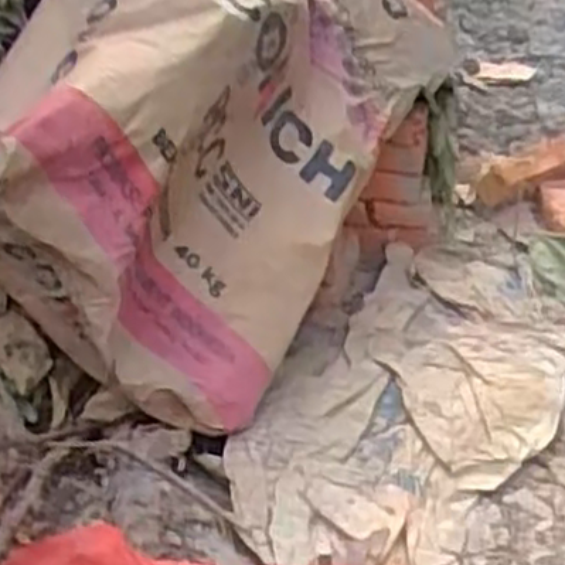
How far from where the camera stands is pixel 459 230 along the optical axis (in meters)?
1.539

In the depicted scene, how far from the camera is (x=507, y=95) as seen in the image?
202.0 centimetres

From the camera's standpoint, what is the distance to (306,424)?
108.3cm

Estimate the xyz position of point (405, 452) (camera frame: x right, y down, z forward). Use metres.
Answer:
(0.123, 0.171, 1.080)

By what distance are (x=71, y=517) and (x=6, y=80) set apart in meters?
0.427

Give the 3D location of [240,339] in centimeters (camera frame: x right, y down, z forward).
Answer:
(-4.1, 5.4, 102.0)

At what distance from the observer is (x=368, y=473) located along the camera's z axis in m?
1.052

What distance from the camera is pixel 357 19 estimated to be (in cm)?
128.6

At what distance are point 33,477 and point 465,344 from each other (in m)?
0.537

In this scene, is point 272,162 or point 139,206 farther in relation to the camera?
point 272,162

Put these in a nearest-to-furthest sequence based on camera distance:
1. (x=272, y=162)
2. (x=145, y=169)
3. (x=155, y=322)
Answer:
1. (x=145, y=169)
2. (x=155, y=322)
3. (x=272, y=162)

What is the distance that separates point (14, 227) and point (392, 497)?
437 mm

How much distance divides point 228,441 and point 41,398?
19.6 cm

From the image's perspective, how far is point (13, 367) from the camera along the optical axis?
105.3cm

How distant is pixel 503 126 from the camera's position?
6.208 feet

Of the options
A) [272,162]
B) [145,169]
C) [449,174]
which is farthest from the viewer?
[449,174]

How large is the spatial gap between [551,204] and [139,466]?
786 mm

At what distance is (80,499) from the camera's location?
3.219ft

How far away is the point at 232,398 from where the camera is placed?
100.0 centimetres

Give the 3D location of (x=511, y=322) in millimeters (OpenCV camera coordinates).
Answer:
(278, 48, 1313)

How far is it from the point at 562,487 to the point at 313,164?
0.415m

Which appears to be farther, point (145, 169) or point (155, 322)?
point (155, 322)
